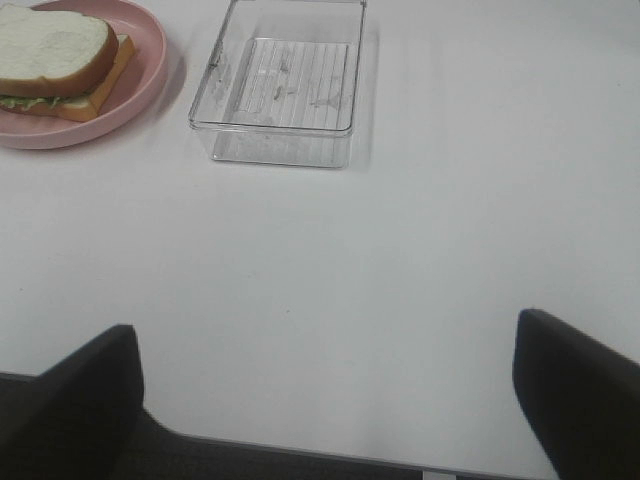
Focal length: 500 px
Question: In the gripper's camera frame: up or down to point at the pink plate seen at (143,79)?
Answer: up

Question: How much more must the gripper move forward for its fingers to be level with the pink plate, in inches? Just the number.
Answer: 16

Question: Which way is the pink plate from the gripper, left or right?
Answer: left

